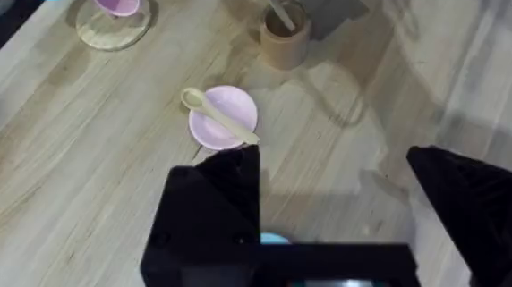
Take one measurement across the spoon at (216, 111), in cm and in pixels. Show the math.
Actual span ≈ 10.8 cm
Opposite edges: (181, 91), (258, 137)
Span in pixels = √((258 - 181)² + (137 - 91)²) = 90 px
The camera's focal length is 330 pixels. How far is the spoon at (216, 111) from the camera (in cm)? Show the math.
Distance = focal length · actual span / span in pixels = 330 · 10.8 / 90 = 39.6 cm
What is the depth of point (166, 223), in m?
0.11
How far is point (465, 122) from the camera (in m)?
0.37
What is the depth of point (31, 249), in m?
0.35
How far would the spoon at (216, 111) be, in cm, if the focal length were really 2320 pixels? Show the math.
Distance = focal length · actual span / span in pixels = 2320 · 10.8 / 90 = 278.4 cm
